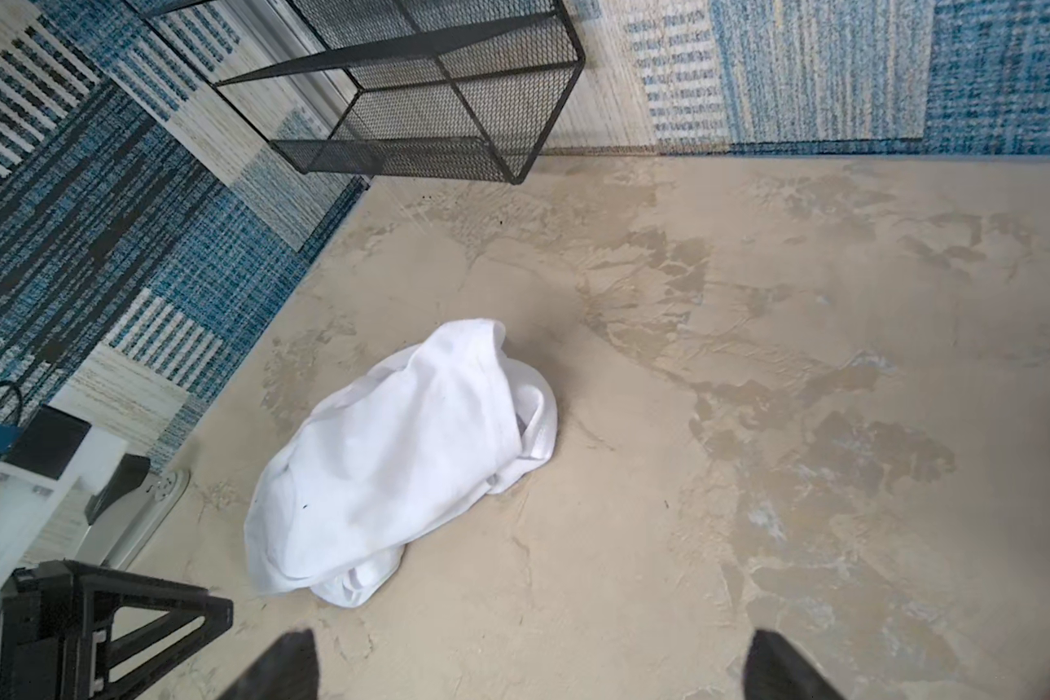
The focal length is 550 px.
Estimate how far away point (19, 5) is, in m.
0.49
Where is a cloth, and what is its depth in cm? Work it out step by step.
Pixel: (401, 465)
Edge pixels: (249, 574), (524, 362)
Apparent span = √((524 - 249)² + (574 - 362)²) = 347 px
Real span ≈ 24.7 cm
Distance from the camera = focal length × real span / apparent span = 550 × 24.7 / 347 = 39.1 cm
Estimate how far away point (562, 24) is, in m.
0.41
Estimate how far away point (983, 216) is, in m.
0.31
